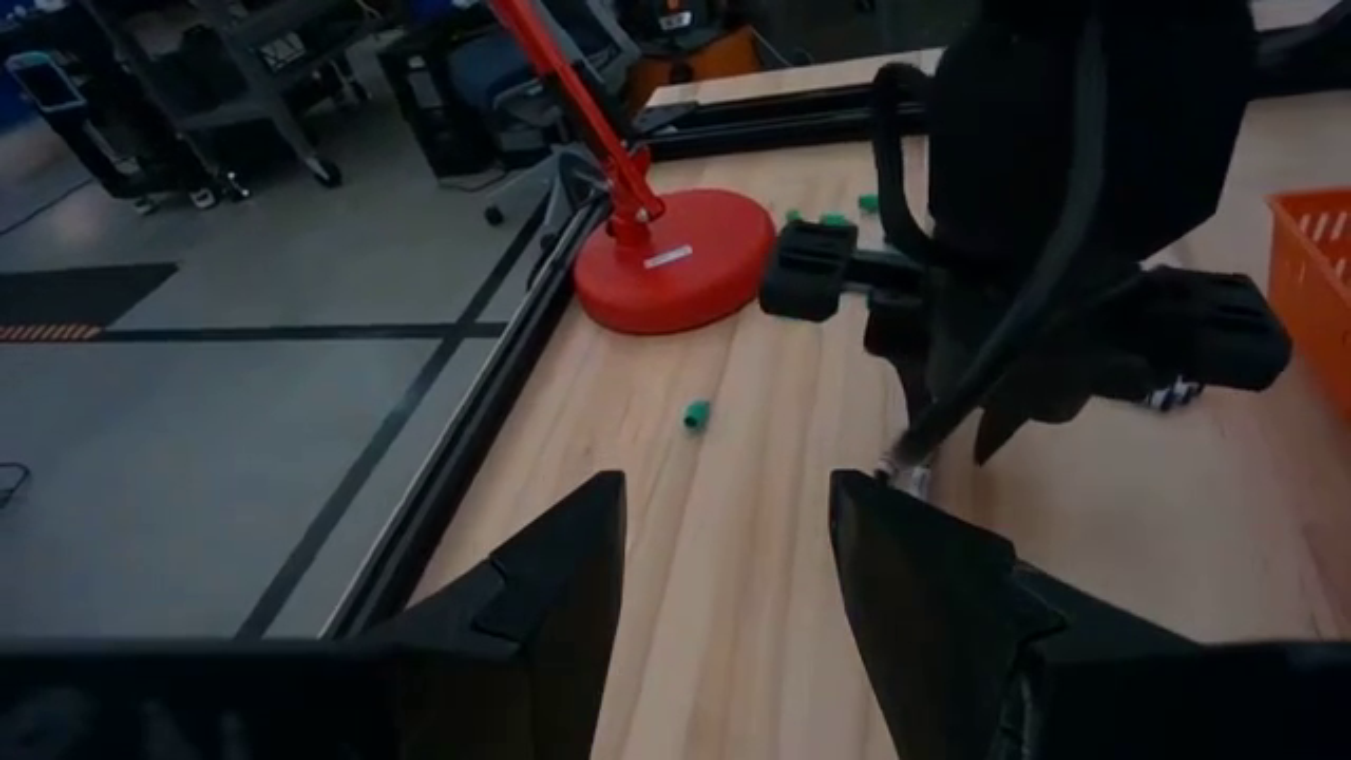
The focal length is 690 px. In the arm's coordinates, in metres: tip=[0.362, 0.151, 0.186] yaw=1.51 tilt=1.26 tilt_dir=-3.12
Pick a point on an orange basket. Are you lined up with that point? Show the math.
Orange basket: pixel (1311, 231)
Spot straight below the gripper: below the picture
Gap right in the picture ≈ 0.274 m
Gap up in the picture ≈ 0.232 m
Picture right, in the arm's axes = (cos(yaw), sin(yaw)) = (cos(1.51), sin(1.51)) = (0.061, 0.998)
Picture up, in the arm's axes = (-sin(yaw), cos(yaw)) = (-0.998, 0.061)
Move = gap right · picture right + gap up · picture up = 0.274 · (0.061, 0.998) + 0.232 · (-0.998, 0.061) = (-0.215, 0.288) m
Target = tip + move = (0.362, 0.151) + (-0.215, 0.288) = (0.147, 0.439) m
Length of the move = √((-0.215)² + 0.288²) = 0.359 m
Lined up (within 0.02 m)? 0.359 ≥ 0.02, so no
